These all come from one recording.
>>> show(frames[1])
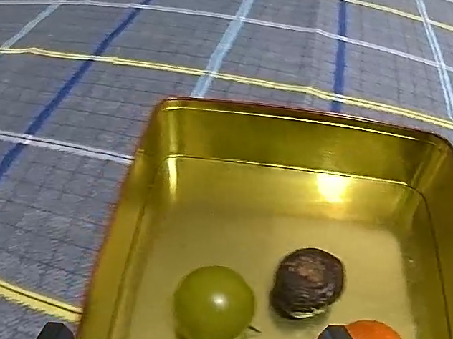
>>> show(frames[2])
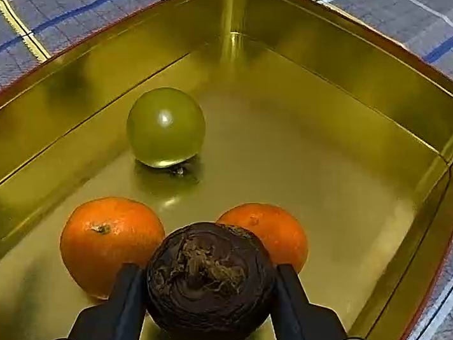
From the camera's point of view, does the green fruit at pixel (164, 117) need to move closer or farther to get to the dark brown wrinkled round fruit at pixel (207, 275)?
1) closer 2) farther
1
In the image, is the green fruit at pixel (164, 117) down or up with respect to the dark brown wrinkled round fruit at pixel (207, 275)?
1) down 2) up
2
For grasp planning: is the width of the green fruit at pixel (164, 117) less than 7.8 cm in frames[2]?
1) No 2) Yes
2
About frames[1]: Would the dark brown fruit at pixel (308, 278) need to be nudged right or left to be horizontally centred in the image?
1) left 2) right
1
